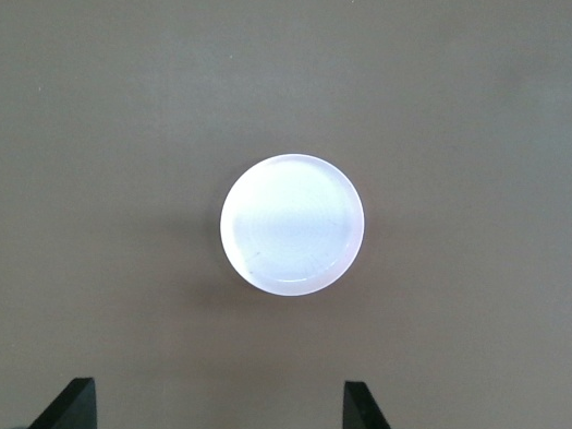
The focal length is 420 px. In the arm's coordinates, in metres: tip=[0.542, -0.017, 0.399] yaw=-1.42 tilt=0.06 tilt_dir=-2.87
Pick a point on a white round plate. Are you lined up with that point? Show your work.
White round plate: pixel (293, 214)
Where the gripper would land: (237, 228)
Gap right in the picture ≈ 0.074 m
Gap up in the picture ≈ 0.017 m
Picture right, in the arm's axes = (cos(yaw), sin(yaw)) = (cos(-1.42), sin(-1.42)) = (0.150, -0.989)
Picture up, in the arm's axes = (-sin(yaw), cos(yaw)) = (0.989, 0.150)
Move = gap right * picture right + gap up * picture up = 0.074 * (0.150, -0.989) + 0.017 * (0.989, 0.150) = (0.028, -0.071) m
New position = tip + move = (0.542, -0.017) + (0.028, -0.071) = (0.570, -0.088) m
Distance to move = sqrt(0.028^2 + (-0.071)^2) = 0.076 m
Lined up (within 0.02 m)? 0.076 >= 0.02, so no
